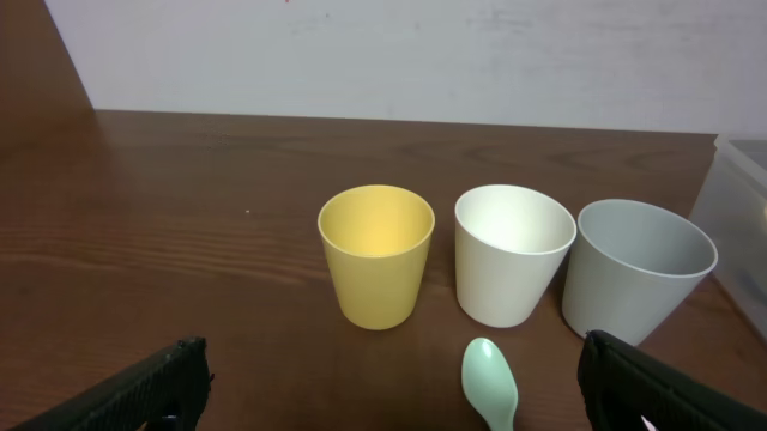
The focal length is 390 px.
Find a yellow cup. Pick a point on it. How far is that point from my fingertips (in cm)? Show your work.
Where the fingertips would meet: pixel (382, 354), depth ≈ 9.5 cm
Yellow cup: pixel (376, 217), depth ≈ 29.3 cm
Forward = object depth − fingertip depth = 29.3 − 9.5 = 19.8 cm
Right of the fingertips ≈ -0.6 cm
Down from the fingertips ≈ -3.3 cm
Total distance = √(forward² + right² + down²) = √(19.8² + (-0.6)² + (-3.3)²) = 20.1 cm
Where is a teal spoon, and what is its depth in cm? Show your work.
Position in the image: (488, 382)
Edge pixels: (465, 394), (514, 377)
Size in the image = √((514 − 465)² + (394 − 377)²) = 52 px
Actual size ≈ 3.3 cm
Distance = focal length × actual size / size in the image = 390 × 3.3 / 52 = 24.8 cm
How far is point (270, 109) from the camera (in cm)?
59.7
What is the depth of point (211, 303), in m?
0.302
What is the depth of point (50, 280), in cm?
32.1
